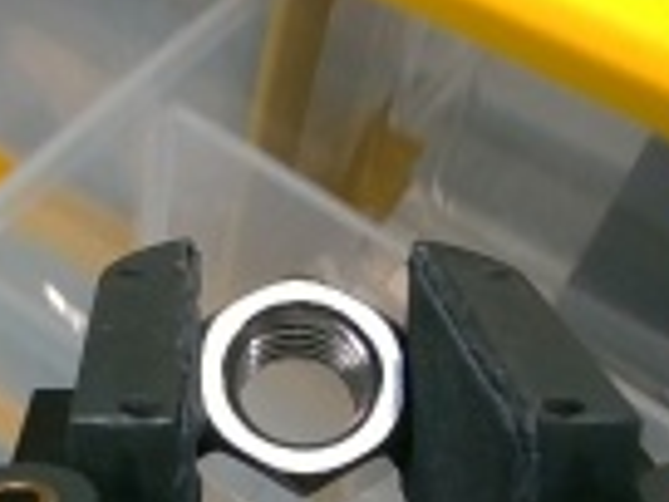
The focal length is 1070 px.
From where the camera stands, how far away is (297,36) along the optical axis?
15.2 cm

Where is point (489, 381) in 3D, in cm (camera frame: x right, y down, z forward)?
(1.1, 1.0, 8.3)

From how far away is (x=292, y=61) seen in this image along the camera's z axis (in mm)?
156

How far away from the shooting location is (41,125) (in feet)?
0.64

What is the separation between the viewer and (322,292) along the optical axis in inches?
4.37

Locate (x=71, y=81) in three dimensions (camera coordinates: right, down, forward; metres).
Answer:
(-0.046, -0.029, 0.181)

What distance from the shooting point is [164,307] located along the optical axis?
0.297 feet

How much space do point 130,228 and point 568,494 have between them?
64 millimetres

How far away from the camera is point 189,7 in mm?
152

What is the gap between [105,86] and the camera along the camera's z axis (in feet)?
0.58

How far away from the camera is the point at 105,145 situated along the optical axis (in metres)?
0.12

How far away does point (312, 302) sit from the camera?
4.35 inches

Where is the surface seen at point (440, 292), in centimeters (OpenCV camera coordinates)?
(0.9, 0.4, 9.7)
